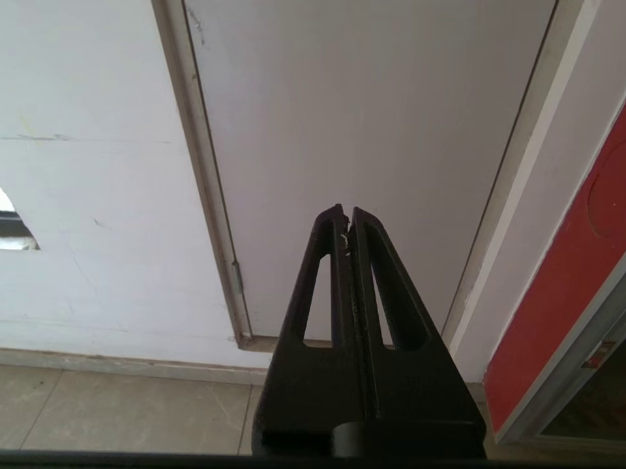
- What depth does the camera see the spot at (470, 66) at, in meters? A rough figure will do.
- 0.60m
- how far apart the spot at (256, 77) and the spot at (455, 275)
Answer in meters. A rough figure will do.
- 0.57m
- Measure the straight-line distance from the spot at (470, 66) to the spot at (591, 445). Answer in meters. A rough figure will do.
- 0.88m
